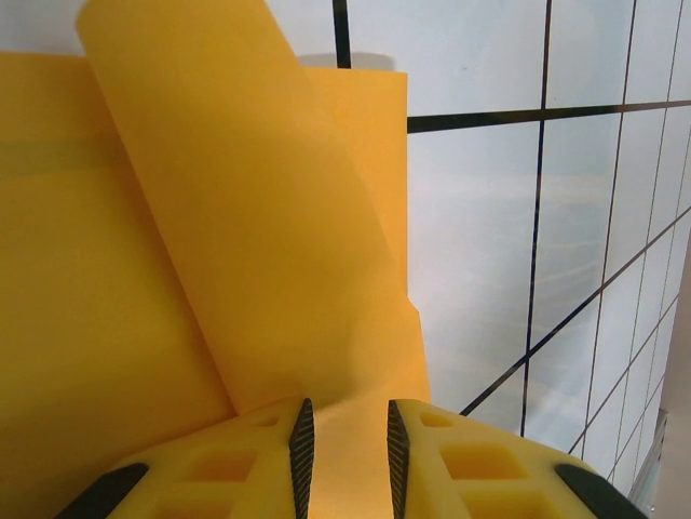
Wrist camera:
Calculate the distance from point [341, 371] to the orange-yellow paper at [130, 324].
Close to 1.8in.

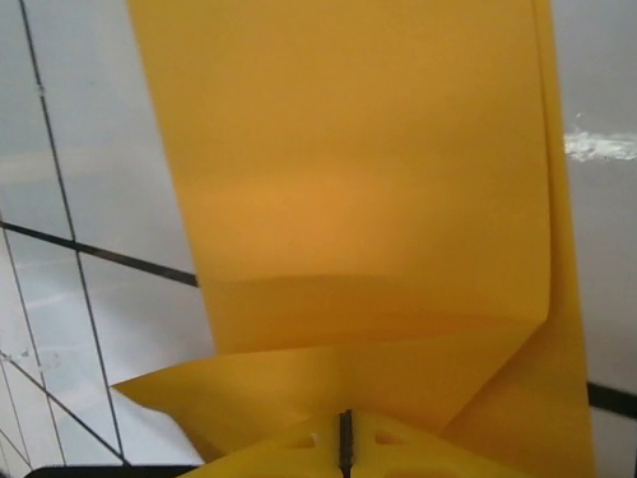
Calculate the distance from point [294, 23] to the paper at [349, 173].
Close to 1.2in.

